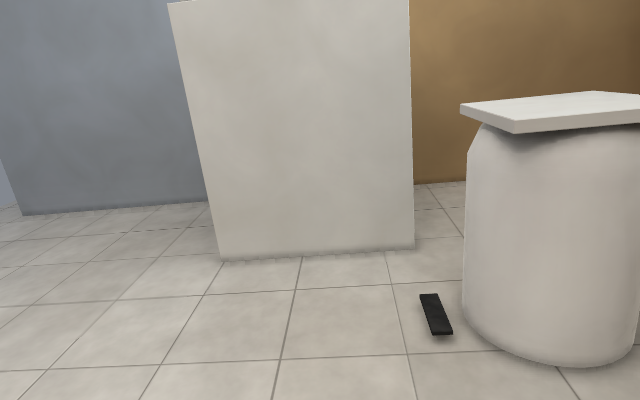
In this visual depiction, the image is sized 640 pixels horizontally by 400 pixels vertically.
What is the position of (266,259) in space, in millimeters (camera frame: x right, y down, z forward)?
(-200, 222, 1394)

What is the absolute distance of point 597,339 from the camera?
751 mm

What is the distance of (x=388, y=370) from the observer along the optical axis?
2.712 ft

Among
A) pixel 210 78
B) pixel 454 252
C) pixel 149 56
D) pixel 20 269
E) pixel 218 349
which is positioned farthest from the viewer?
pixel 149 56

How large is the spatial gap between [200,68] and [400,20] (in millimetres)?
632

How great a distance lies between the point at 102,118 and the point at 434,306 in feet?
6.451

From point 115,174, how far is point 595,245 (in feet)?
7.337

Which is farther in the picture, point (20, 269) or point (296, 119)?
point (20, 269)

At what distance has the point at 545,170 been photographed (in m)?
0.679

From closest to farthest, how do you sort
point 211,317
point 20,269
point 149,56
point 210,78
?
point 211,317, point 210,78, point 20,269, point 149,56

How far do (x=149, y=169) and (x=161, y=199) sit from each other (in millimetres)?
185

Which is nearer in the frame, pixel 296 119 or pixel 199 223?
pixel 296 119

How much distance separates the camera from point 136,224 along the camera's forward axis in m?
1.914

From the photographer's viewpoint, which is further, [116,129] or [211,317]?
[116,129]

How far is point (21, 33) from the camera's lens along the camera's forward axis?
6.295ft

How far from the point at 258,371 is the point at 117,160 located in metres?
1.720

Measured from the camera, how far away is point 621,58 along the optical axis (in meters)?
1.785

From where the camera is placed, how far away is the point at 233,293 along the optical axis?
1194mm

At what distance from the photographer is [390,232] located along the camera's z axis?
133.1 cm

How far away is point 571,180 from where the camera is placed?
66.2 centimetres

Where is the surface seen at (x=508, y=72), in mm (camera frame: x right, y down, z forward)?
(926, -626, 1834)

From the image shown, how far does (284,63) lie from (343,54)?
18.5cm

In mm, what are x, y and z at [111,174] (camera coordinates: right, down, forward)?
(-1198, -146, 2146)
